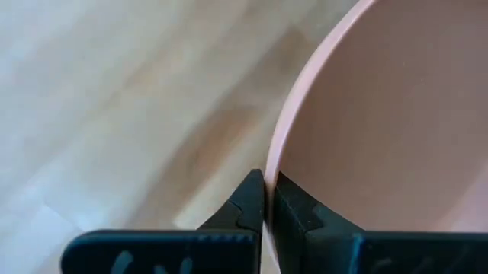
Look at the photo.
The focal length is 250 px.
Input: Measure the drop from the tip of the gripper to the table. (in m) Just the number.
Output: 0.127
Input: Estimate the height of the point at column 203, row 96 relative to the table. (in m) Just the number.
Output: 0.000
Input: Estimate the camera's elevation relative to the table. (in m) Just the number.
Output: 0.230
